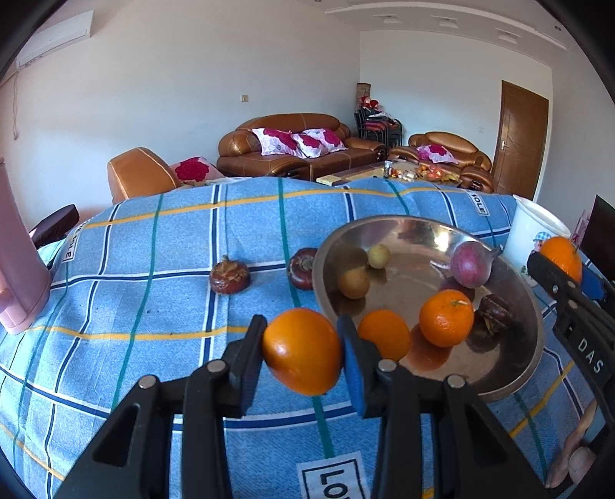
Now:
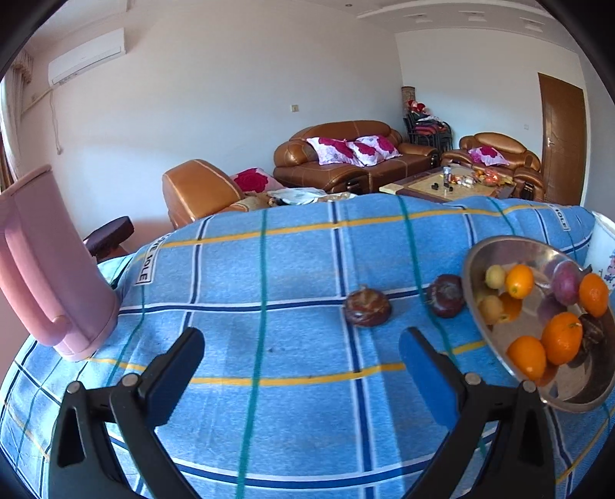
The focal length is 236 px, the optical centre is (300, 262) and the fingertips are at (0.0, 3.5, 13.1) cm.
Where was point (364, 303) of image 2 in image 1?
[222, 272]
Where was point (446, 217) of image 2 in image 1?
[322, 196]
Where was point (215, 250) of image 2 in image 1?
[120, 229]
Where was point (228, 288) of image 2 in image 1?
[127, 261]
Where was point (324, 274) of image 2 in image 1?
[200, 248]
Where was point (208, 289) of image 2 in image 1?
[112, 262]
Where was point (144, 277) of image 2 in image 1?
[69, 255]
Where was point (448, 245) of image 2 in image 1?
[322, 222]
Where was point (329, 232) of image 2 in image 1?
[208, 212]
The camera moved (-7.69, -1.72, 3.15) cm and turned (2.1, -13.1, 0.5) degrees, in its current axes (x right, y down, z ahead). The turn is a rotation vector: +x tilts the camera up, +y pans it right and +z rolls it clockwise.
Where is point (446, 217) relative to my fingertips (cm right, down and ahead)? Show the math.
In image 1: (322, 196)
Lens distortion: too large to triangulate
Depth ≈ 22.2 cm
Right of the camera ≈ 16.1 cm
Down from the camera ≈ -5.0 cm
Offset = (right, down, depth) - fingertips = (16.1, -5.0, 22.2) - (0.0, 3.5, 13.1) = (16.1, -8.5, 9.1) cm
Would closing now pinch that exact spot? no
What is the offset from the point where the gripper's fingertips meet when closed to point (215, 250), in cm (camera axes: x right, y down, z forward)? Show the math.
In image 1: (120, 229)
Lens distortion: too large to triangulate
Depth ≈ 25.2 cm
Right of the camera ≈ -9.6 cm
Down from the camera ≈ -1.4 cm
Offset = (right, down, depth) - fingertips = (-9.6, -1.4, 25.2) - (0.0, 3.5, 13.1) = (-9.6, -4.9, 12.1) cm
Would closing now pinch that exact spot? no
